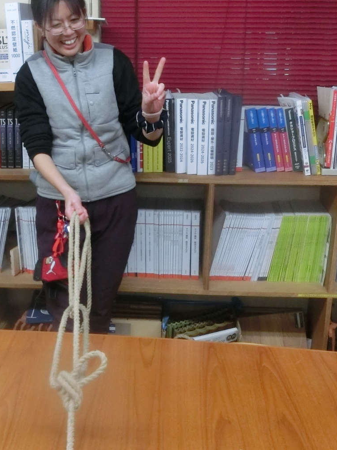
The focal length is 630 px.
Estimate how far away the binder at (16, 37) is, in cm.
253.5
